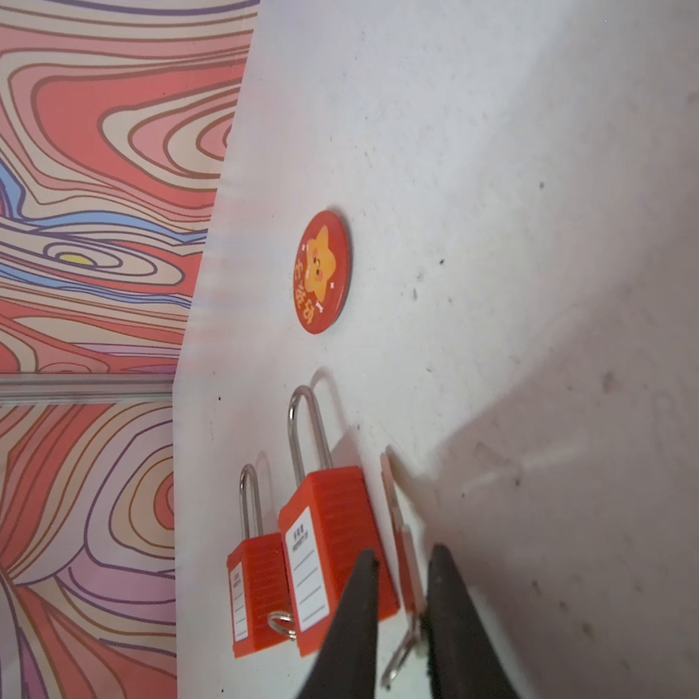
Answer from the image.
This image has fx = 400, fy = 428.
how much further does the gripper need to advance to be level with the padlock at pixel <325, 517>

Estimated 3 cm.

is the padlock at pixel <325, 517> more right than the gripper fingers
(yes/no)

no

